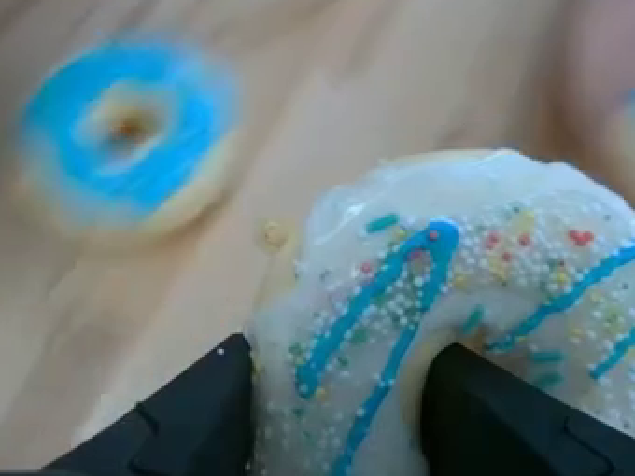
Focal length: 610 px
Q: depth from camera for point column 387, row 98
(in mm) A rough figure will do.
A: 277mm
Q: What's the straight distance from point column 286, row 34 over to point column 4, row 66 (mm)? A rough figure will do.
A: 123mm
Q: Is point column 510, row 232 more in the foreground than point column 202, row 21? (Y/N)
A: Y
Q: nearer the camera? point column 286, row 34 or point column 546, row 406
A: point column 546, row 406
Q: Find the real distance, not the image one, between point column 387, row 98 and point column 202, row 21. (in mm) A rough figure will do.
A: 91mm
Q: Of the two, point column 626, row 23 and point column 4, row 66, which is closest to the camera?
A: point column 4, row 66
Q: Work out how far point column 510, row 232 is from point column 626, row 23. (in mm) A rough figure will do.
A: 266mm
